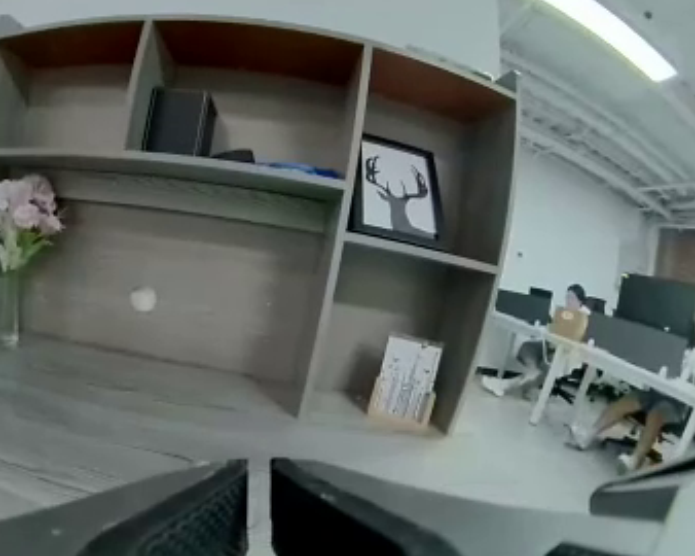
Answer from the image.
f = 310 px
(1) Compute the depth of pixel column 274, row 379 in camera coordinates.
Solution: ~53.8 cm
(2) Compute the depth of pixel column 469, row 322 in camera coordinates.
Solution: ~51.5 cm
(3) Compute the depth of pixel column 449, row 443 in camera coordinates.
Solution: ~46.6 cm
(4) Compute the depth of pixel column 319, row 50 in camera coordinates.
Solution: ~41.6 cm
